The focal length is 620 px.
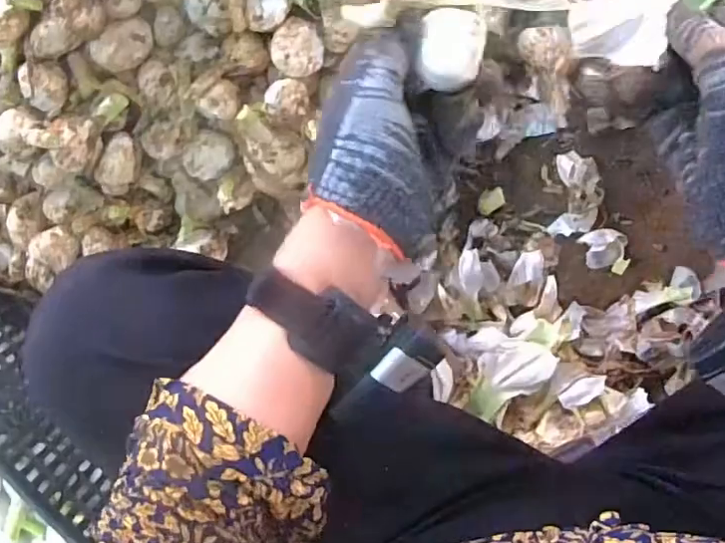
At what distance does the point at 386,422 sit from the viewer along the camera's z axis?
1.278 feet

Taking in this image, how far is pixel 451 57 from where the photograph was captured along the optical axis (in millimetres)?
296

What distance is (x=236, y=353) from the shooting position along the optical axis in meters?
0.294

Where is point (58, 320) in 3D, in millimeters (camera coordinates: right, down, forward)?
(-171, 31, 316)

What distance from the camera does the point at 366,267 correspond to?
0.295m

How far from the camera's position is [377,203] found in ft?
0.943

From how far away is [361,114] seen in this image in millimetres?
279

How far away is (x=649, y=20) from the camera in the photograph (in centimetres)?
23.0

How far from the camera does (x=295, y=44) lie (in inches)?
20.40

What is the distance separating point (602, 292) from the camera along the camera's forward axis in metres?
0.631
